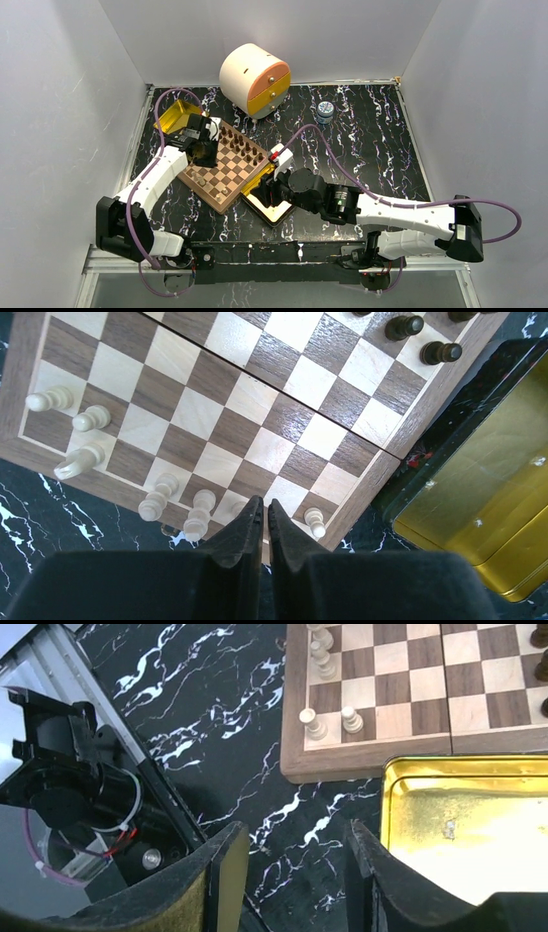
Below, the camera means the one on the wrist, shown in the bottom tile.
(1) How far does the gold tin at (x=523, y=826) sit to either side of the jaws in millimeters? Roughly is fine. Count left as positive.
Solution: -164
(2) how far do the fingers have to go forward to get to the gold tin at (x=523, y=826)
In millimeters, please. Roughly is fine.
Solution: 98
